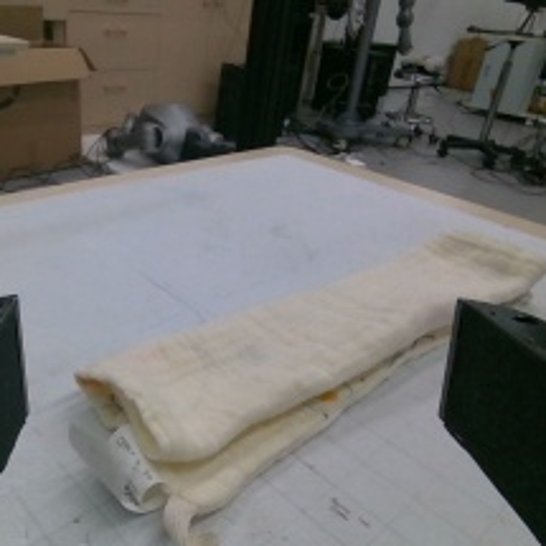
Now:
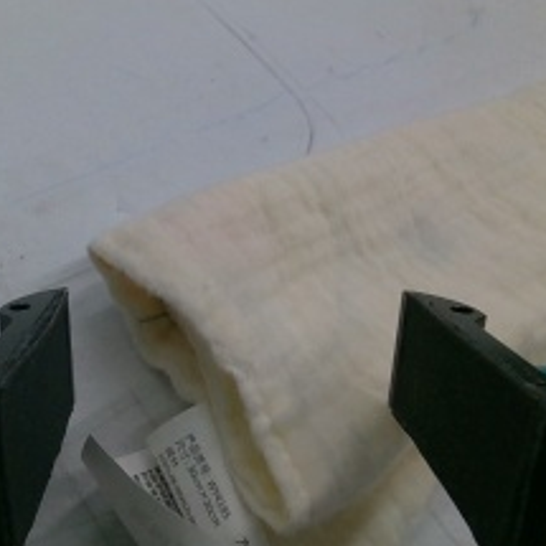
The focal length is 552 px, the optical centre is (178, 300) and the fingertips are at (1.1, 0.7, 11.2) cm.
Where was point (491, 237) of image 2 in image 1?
[288, 349]
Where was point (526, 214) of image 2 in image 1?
[309, 337]
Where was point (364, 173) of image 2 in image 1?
[217, 331]
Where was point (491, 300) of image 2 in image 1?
[282, 374]
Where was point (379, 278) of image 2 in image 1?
[226, 375]
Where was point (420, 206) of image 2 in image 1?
[250, 342]
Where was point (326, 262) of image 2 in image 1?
[196, 371]
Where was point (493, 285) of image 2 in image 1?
[285, 368]
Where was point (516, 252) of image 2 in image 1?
[300, 353]
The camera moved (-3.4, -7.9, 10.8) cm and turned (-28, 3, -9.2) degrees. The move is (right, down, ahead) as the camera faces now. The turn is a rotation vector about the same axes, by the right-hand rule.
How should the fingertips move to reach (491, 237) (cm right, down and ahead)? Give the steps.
In image 1: (288, 349)
Lens distortion: small
With the camera's turn undone = (288, 349) rotated by (28, -3, 9.2) degrees = (278, 85)
Disparity in x = 278 - 491 = -213 px
Pixels from centre = 278 - 178 = 100 px
Depth = (focal length * move right - pixels from centre * move ahead) / disparity = (552 * (-3.4) - 100 * 10.8) / (-213) = (-1876.8 - 1080) / (-213) = -2956.8 / (-213) = 13.9 cm
Right of the camera = (x - centre x) * depth / focal length = (491 - 178) * 13.9 / 552 = 7.9 cm
Down from the camera = (y - centre y) * depth / focal length = (237 - 300) * 13.9 / 552 = -1.6 cm
From the fingertips = (right, down, depth) - fingertips = (7.9, -1.6, 13.9) - (1.1, 0.7, 11.2) = (6.8, -2.3, 2.7) cm
Between the fingers? no
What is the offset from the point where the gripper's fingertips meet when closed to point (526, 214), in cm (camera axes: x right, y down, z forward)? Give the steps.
In image 1: (309, 337)
Lens distortion: small
With the camera's turn undone = (309, 337) rotated by (28, -3, 9.2) degrees = (303, 76)
Disparity in x = 303 - 526 = -223 px
Pixels from centre = 303 - 178 = 125 px
Depth = (focal length * move right - pixels from centre * move ahead) / disparity = (552 * (-3.4) - 125 * 10.8) / (-223) = (-1876.8 - 1350) / (-223) = -3226.8 / (-223) = 14.5 cm
Right of the camera ~ 9.3 cm
Down from the camera ~ -2.3 cm
From the fingertips = (right, down, depth) - fingertips = (9.3, -2.3, 14.5) - (1.1, 0.7, 11.2) = (8.2, -3.0, 3.3) cm
Between the fingers? no
